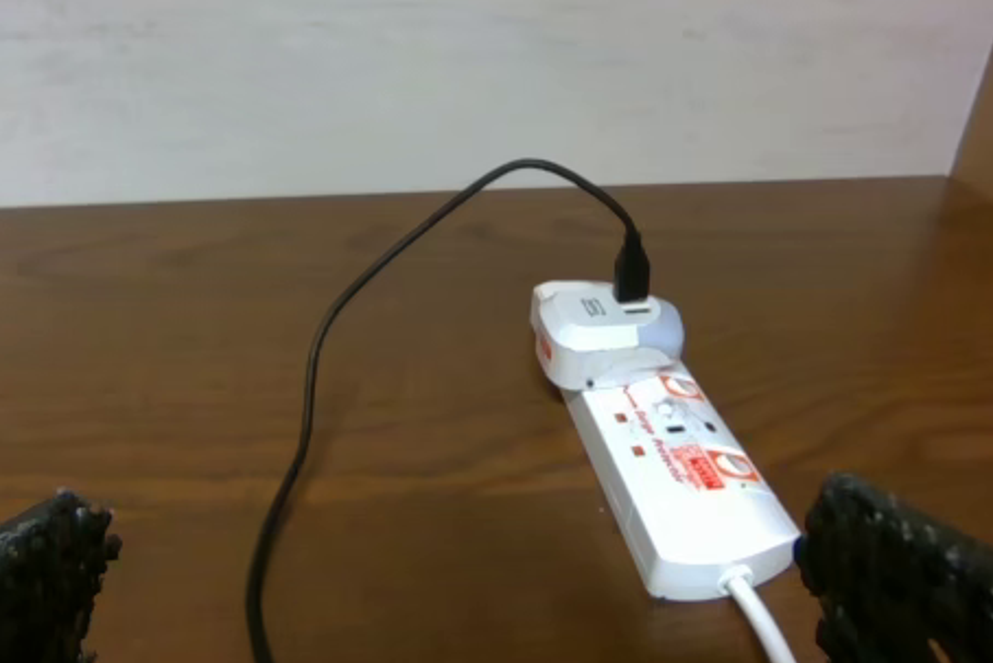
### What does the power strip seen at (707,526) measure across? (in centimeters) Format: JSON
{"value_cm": 6.3}

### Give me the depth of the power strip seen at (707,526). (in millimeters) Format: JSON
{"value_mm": 278}

